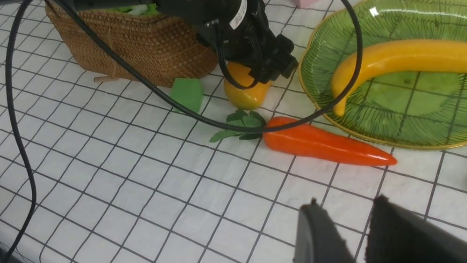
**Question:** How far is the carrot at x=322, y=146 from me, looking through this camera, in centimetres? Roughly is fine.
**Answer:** It's 48 centimetres away.

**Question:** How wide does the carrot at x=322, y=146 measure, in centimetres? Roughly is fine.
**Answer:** About 3 centimetres across.

